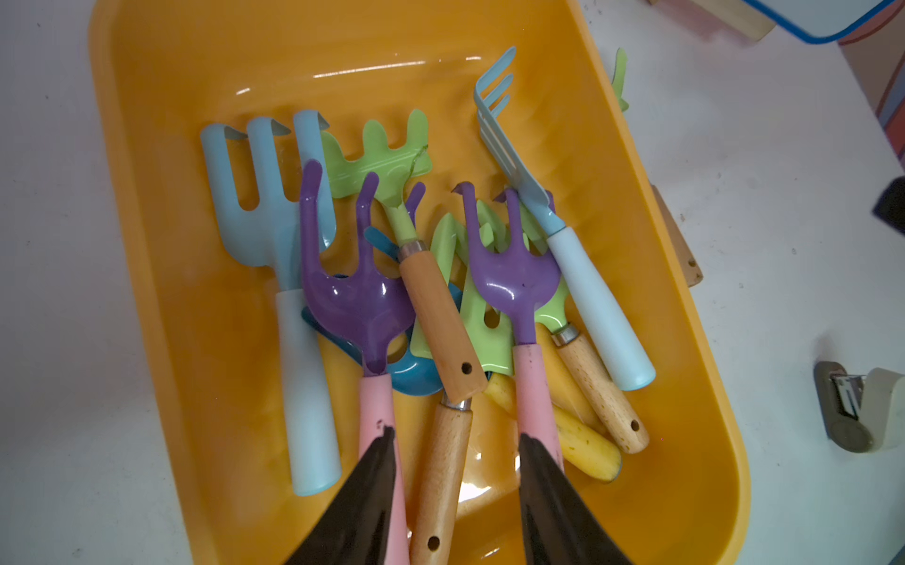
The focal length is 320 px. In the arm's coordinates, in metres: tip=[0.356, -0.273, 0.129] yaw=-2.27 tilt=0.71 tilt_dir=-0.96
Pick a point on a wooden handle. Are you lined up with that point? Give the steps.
Wooden handle: at (443, 470)
Where the gripper would land, going straight down: (416, 399)
Error right in the image: about 0.015 m
Error up in the image: about -0.035 m
Image right, in the arm's axes = (cos(yaw), sin(yaw)) = (cos(-2.27), sin(-2.27)) = (-0.644, -0.765)
Image up, in the arm's axes = (-sin(yaw), cos(yaw)) = (0.765, -0.644)
Move = error right * image right + error up * image up = 0.015 * (-0.644, -0.765) + (-0.035) * (0.765, -0.644) = (-0.036, 0.011) m
Target = tip + move = (0.356, -0.273) + (-0.036, 0.011) = (0.320, -0.262) m
Length of the move = sqrt((-0.036)^2 + 0.011^2) = 0.038 m
Lined up (within 0.02 m)? 0.038 >= 0.02, so no
